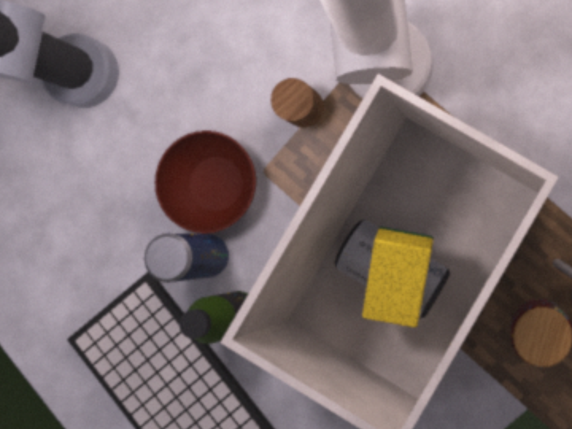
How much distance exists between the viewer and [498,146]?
0.809m

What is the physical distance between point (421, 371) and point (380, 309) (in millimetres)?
137

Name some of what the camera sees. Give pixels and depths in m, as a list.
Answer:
- bowl (205, 181): 1.107 m
- bottle (212, 316): 0.961 m
- jar (541, 332): 0.888 m

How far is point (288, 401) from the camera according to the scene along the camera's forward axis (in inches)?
42.41

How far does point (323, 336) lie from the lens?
1065mm

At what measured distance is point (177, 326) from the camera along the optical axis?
3.597ft

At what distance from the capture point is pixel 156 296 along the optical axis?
110.6 cm

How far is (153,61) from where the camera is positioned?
1.134 meters

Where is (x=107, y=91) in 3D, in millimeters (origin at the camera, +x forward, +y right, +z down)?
(1128, -215, -152)

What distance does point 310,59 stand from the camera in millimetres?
1084

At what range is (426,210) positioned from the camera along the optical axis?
3.409 ft

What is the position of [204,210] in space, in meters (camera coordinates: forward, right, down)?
(1.104, -0.097, -0.005)
